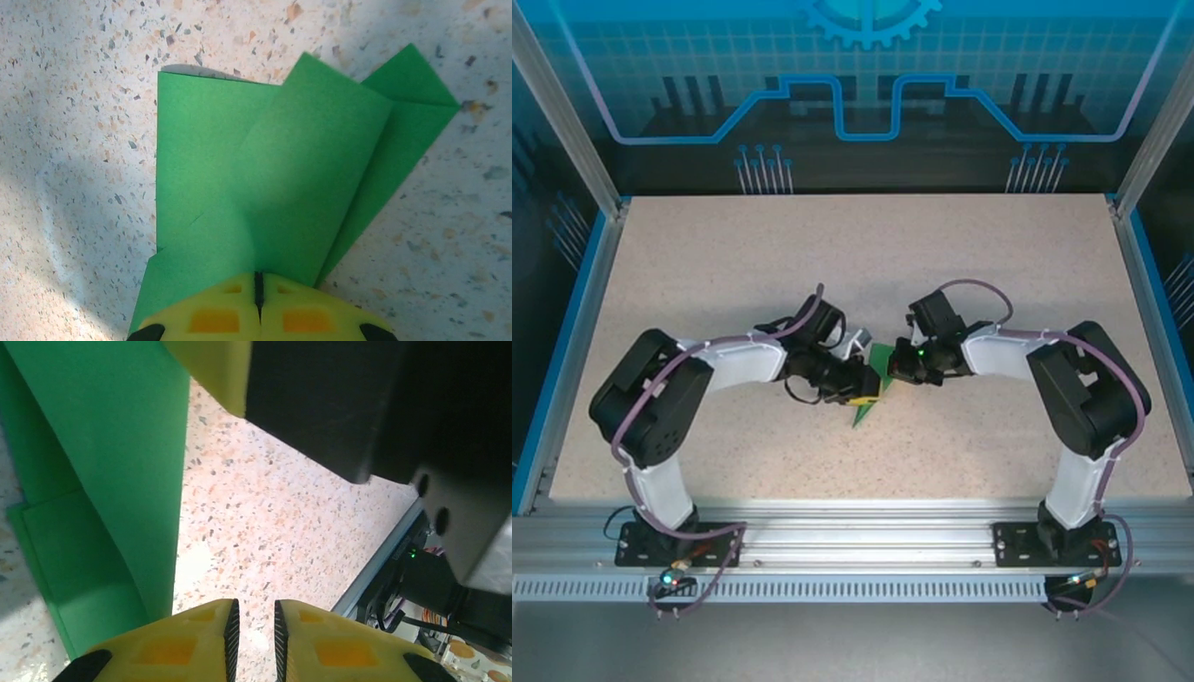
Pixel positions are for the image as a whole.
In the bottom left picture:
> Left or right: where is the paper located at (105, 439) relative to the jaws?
Left.
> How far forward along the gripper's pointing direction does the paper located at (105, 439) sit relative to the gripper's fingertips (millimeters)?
19 millimeters.
